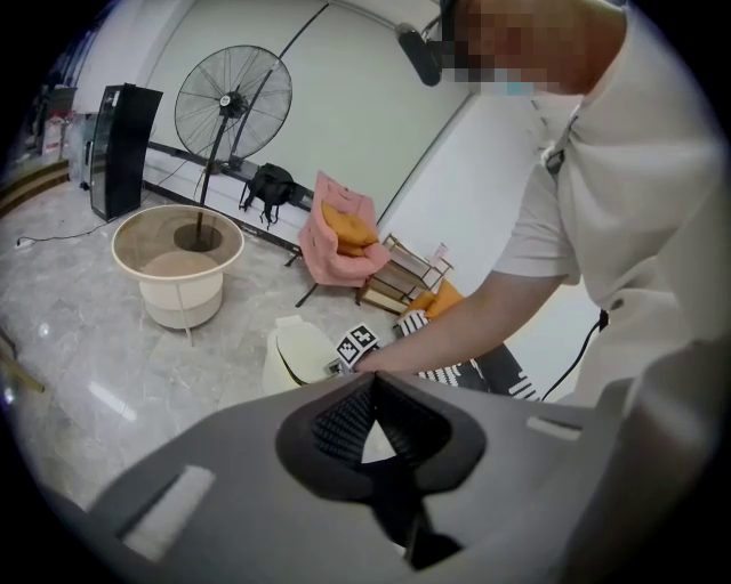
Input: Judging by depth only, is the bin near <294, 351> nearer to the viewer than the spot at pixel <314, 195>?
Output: yes
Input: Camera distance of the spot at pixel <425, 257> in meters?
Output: 1.87 m
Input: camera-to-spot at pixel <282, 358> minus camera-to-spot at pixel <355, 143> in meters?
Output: -0.90 m
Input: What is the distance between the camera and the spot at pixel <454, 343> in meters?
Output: 0.30 m
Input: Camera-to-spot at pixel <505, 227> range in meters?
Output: 1.71 m
